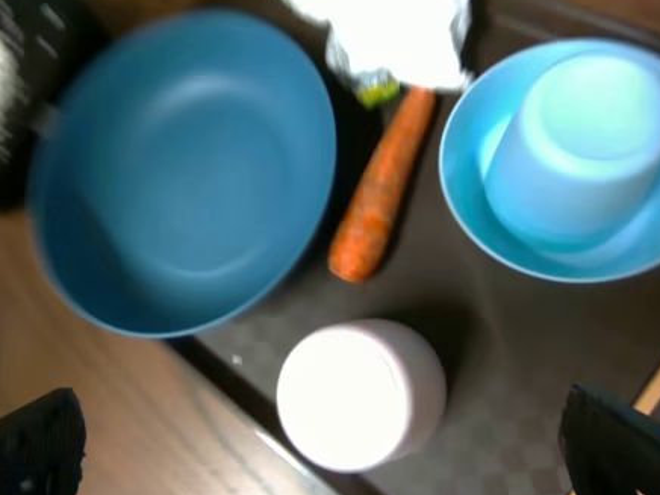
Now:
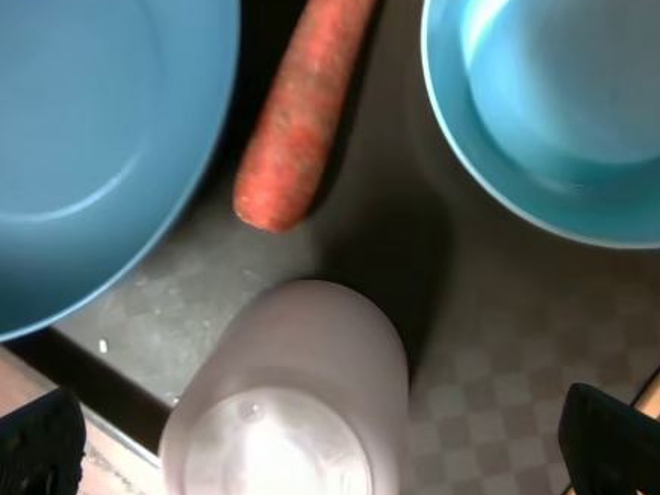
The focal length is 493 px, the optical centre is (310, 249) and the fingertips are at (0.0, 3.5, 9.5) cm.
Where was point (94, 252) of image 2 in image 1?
[235, 291]
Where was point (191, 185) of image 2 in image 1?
[300, 251]
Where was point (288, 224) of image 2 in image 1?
[362, 276]
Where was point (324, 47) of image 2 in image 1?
[387, 169]
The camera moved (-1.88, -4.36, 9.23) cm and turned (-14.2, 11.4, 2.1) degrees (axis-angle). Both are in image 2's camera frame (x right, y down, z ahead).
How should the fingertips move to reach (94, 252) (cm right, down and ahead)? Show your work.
Match in image 1: (235, 291)
Lens distortion: small
Without the rotation = (235, 291) rotated by (14.2, -11.4, -2.1) degrees = (128, 171)
Parallax in y = 171 − 252 = -81 px
Pixels from centre = 171 − 249 = -78 px
Depth = (focal length × move down − pixels from centre × move ahead) ÷ parallax = (493 × (-4.36) − (-78) × 9.23) ÷ (-81) = (-2149.48 − (-719.94)) ÷ (-81) = -1429.54 ÷ (-81) = 17.6 cm
Right of the camera = (x − centre x) × depth ÷ focal length = (94 − 310) × 17.6 ÷ 493 = -7.7 cm
Down from the camera = (y − centre y) × depth ÷ focal length = (252 − 249) × 17.6 ÷ 493 = 0.1 cm
Offset = (right, down, depth) − fingertips = (-7.7, 0.1, 17.6) − (0.0, 3.5, 9.5) = (-7.7, -3.4, 8.1) cm
If I closed now, would that point be between the fingertips? no
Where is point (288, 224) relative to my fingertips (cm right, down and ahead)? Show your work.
Match in image 1: (362, 276)
Lens distortion: small
Without the rotation = (362, 276) rotated by (14.2, -11.4, -2.1) degrees = (262, 152)
Parallax in y = 152 − 224 = -72 px
Pixels from centre = 152 − 249 = -97 px
Depth = (focal length × move down − pixels from centre × move ahead) ÷ parallax = (493 × (-4.36) − (-97) × 9.23) ÷ (-72) = (-2149.48 − (-895.31)) ÷ (-72) = -1254.17 ÷ (-72) = 17.4 cm
Right of the camera = (x − centre x) × depth ÷ focal length = (288 − 310) × 17.4 ÷ 493 = -0.8 cm
Down from the camera = (y − centre y) × depth ÷ focal length = (224 − 249) × 17.4 ÷ 493 = -0.9 cm
Offset = (right, down, depth) − fingertips = (-0.8, -0.9, 17.4) − (0.0, 3.5, 9.5) = (-0.8, -4.4, 7.9) cm
If I closed now, would that point be between the fingertips? no
